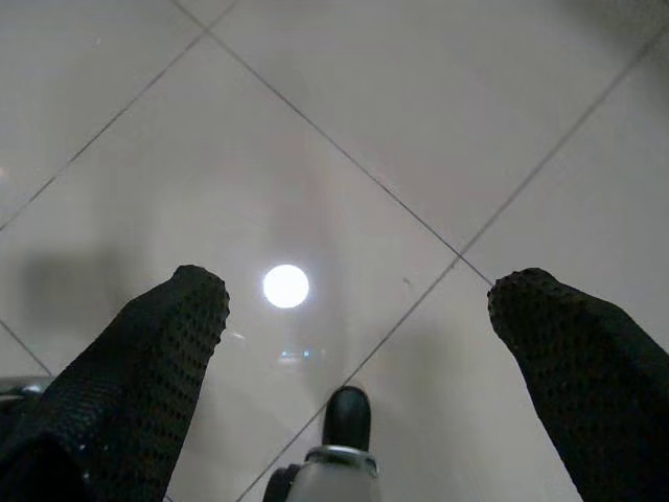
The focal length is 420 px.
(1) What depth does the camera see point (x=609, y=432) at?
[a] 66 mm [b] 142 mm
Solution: [a] 66 mm
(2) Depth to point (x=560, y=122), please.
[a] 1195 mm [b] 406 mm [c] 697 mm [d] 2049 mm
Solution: [c] 697 mm
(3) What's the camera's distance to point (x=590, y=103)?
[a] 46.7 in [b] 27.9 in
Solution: [b] 27.9 in
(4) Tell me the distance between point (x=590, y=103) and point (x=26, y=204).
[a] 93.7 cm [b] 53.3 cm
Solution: [a] 93.7 cm
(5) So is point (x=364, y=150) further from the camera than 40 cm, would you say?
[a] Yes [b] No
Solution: [a] Yes
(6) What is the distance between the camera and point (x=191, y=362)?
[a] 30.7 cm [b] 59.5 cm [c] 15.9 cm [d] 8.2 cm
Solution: [d] 8.2 cm
